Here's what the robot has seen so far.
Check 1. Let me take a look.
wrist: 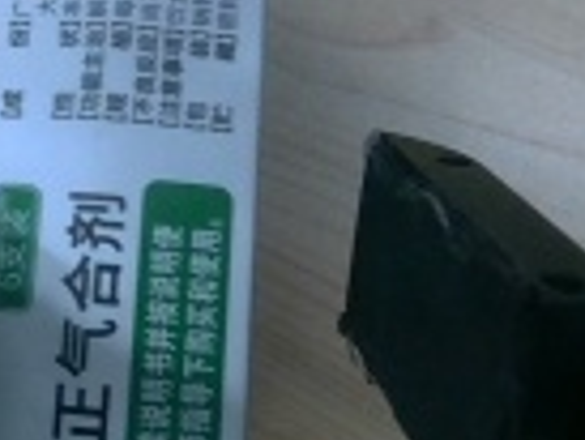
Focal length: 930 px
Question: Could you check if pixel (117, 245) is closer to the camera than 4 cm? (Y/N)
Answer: N

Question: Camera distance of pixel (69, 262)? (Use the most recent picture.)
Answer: 8.1 cm

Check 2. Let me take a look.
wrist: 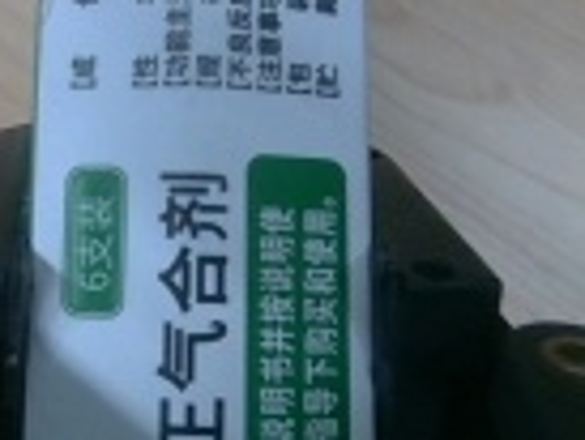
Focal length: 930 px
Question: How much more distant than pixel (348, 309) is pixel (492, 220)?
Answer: 17.8 cm

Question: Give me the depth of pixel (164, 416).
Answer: 7.6 cm

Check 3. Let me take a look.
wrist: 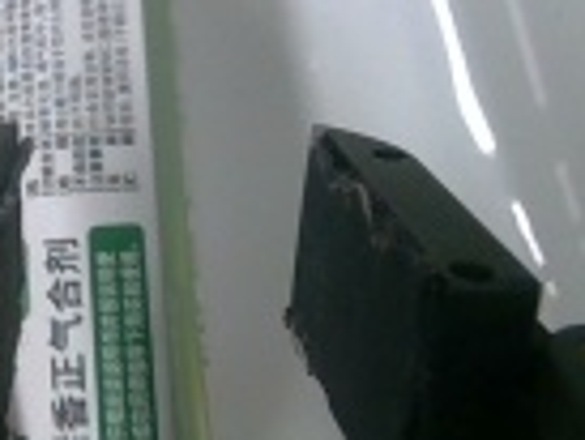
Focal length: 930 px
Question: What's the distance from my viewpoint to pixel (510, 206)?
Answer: 24.1 cm

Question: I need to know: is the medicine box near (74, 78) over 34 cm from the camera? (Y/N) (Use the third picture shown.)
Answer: N

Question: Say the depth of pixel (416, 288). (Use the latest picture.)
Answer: 8.2 cm

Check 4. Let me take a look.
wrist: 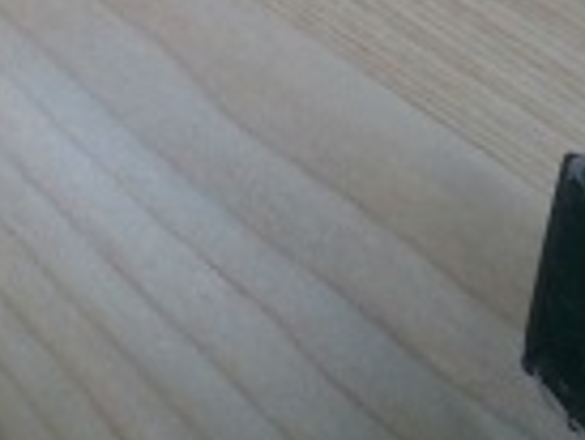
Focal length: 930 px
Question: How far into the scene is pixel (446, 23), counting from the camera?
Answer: 14.9 cm

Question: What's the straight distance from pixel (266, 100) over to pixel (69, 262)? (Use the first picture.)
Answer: 10.7 cm

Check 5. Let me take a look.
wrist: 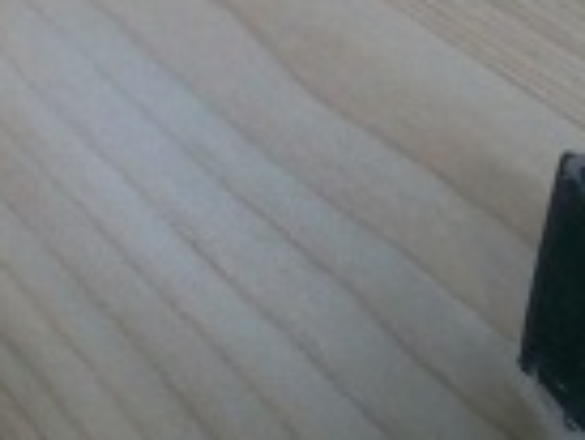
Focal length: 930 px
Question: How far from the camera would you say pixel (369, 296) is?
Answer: 11.8 cm

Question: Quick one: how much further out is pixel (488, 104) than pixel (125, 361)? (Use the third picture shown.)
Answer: 11.6 cm

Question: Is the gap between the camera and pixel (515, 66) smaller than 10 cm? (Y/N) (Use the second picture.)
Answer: N

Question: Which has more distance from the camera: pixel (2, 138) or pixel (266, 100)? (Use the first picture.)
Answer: Pixel (266, 100)

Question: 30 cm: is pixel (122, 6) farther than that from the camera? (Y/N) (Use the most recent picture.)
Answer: N

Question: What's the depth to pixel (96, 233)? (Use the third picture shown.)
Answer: 12.8 cm

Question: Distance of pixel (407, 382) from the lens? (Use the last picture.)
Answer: 11.4 cm

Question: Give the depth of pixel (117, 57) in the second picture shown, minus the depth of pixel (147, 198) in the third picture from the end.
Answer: -5.4 cm

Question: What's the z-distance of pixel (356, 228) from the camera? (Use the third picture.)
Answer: 9.6 cm

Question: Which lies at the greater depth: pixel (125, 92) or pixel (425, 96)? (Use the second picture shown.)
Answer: Pixel (425, 96)

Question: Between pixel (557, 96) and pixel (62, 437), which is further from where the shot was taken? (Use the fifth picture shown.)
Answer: Pixel (557, 96)

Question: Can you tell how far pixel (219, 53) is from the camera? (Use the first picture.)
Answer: 8.6 cm

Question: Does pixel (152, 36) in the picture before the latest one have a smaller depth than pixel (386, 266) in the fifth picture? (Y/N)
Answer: N

